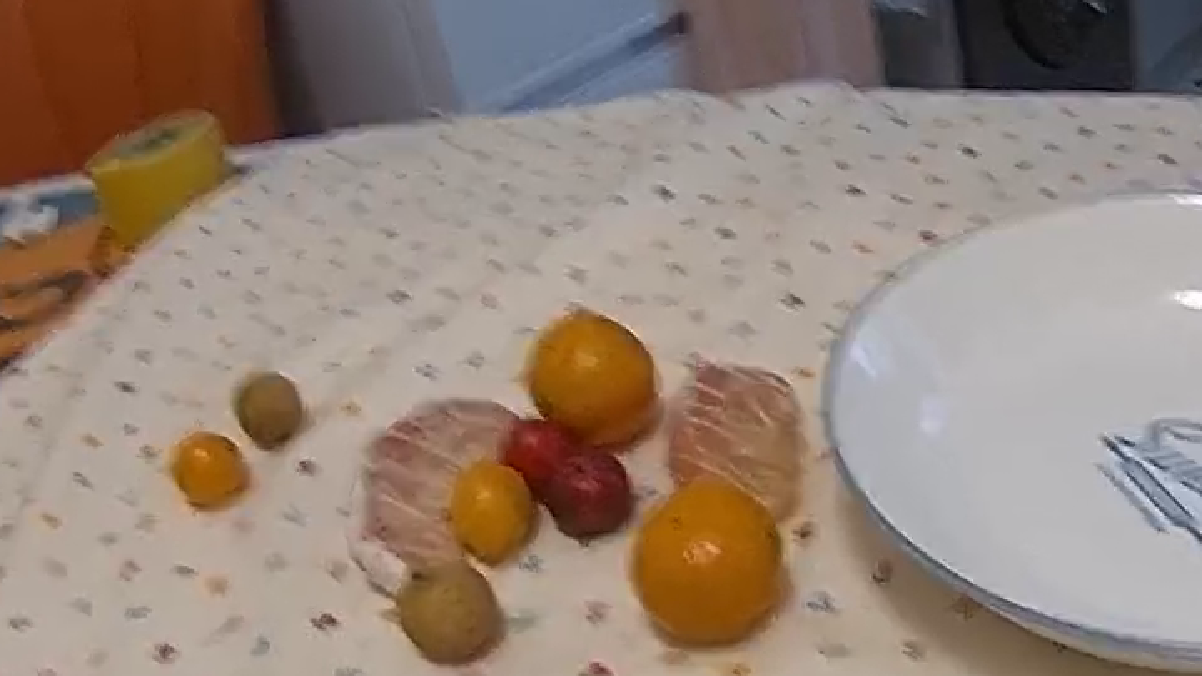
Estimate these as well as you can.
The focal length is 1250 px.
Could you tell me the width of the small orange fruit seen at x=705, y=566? Maybe 3.8 cm.
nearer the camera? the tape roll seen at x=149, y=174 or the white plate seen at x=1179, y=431 That would be the white plate.
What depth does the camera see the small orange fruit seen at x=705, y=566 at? About 30.5 cm from the camera.
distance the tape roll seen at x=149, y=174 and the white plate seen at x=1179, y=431 My estimate is 53.7 cm.
